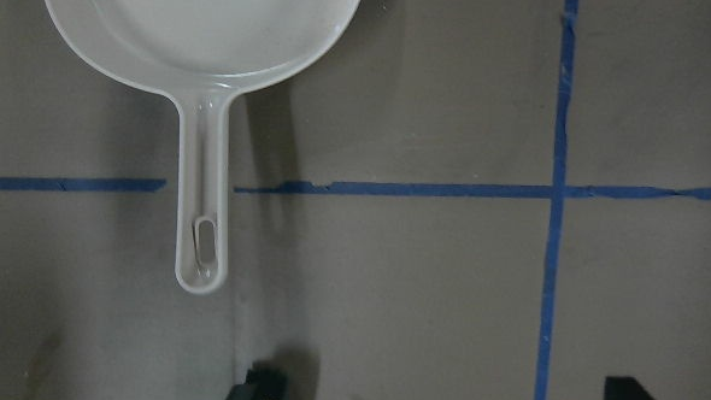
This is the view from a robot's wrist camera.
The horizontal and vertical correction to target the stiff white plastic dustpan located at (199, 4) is 6.2 inches left and 6.7 inches up.
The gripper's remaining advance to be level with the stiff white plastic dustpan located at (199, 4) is 11.3 inches.
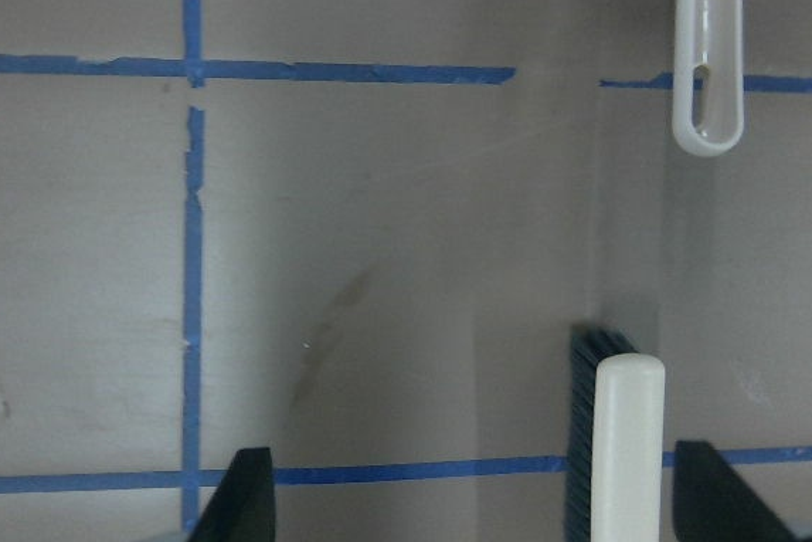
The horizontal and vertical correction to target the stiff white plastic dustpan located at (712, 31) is 5.2 inches right and 5.3 inches up.
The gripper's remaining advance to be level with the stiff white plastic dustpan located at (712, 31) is 7.2 inches.
